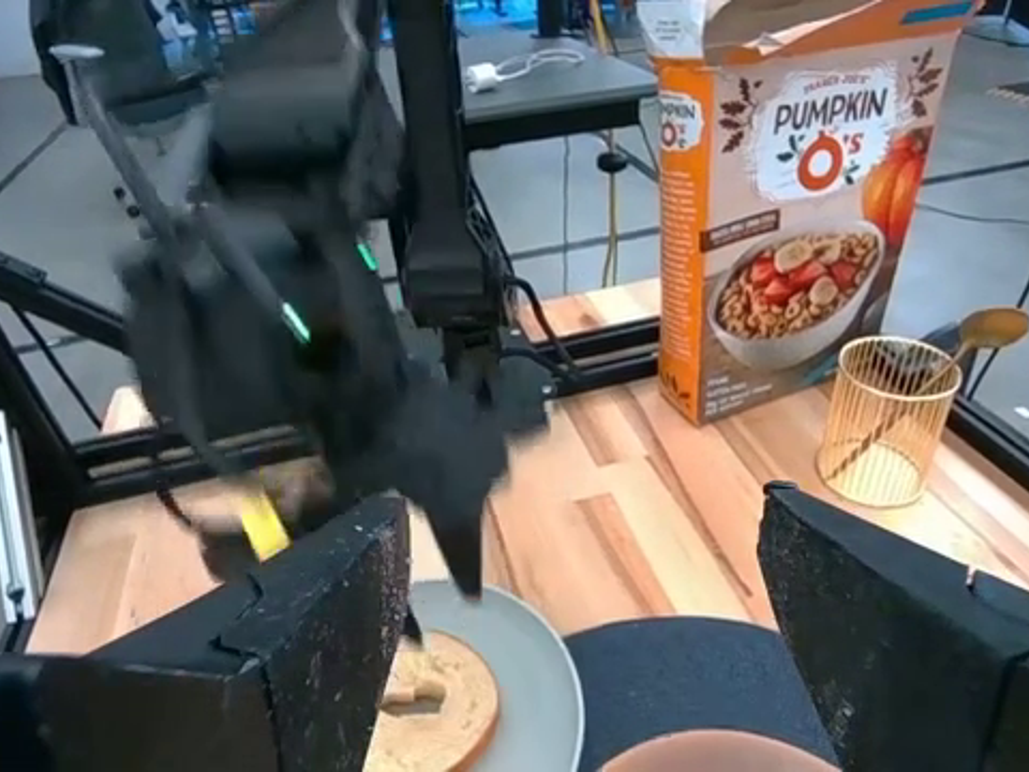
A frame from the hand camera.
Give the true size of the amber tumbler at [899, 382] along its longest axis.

5.0 inches

